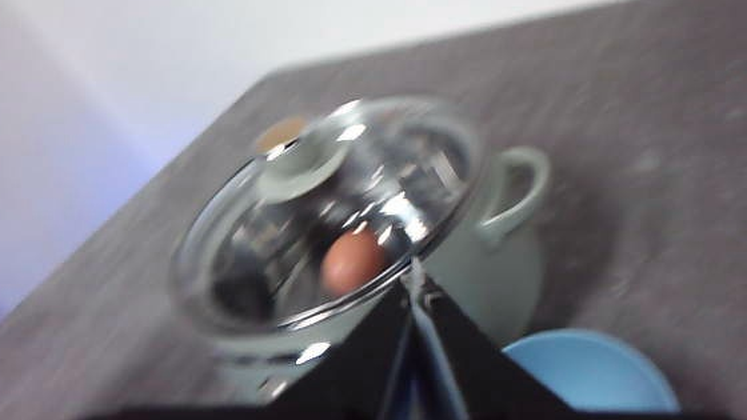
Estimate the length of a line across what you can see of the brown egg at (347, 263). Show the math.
True size ≈ 4.8 cm
Endpoints: (322, 279), (377, 244)
Size in pixels = √((377 - 322)² + (279 - 244)²) = 65 px
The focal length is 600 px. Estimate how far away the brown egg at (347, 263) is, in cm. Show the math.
Distance from the camera = focal length × true size / size in pixels = 600 × 4.8 / 65 = 44.3 cm
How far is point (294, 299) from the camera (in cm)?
48.4
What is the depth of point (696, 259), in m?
0.420
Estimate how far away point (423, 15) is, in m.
0.899
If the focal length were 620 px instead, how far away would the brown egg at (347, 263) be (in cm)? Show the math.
Distance from the camera = focal length × true size / size in pixels = 620 × 4.8 / 65 = 45.8 cm
